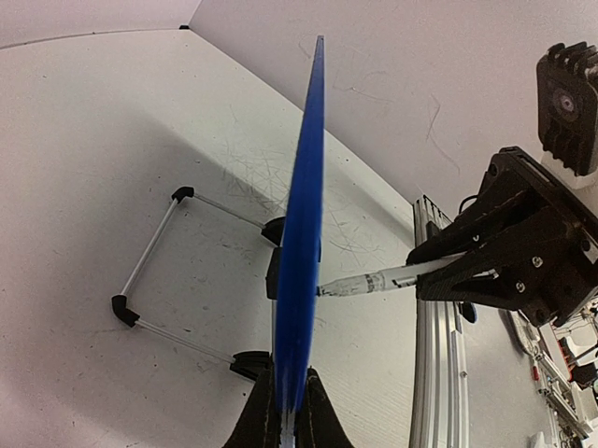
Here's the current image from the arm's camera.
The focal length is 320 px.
### Tell me how far into the scene the spot at column 543, row 59 sits, measured from the camera. Measure in cm. Round it. Leave out the unit.
9

### How far away does the spot at column 206, row 111 sit from the point where this was shot, in cm? Round it. Leave out the unit.
46

### What's the range from the camera to the spot at column 163, row 365, in cm? Round it. Leave out the unit.
20

### please estimate depth for the spot at column 234, row 229
Measure in cm. Round it. Leave out the unit.
33

### Let me know the depth of the spot at column 253, row 410. Measure in cm. Round it. Leave out the unit.
7

### Estimate the distance between the camera and the spot at column 429, row 364. Measure in cm. Round it. Leave out the unit.
35

### Quick check: how far is the spot at column 253, row 410 from the spot at column 234, row 229, in cm? Round it. Leave out the unit.
27

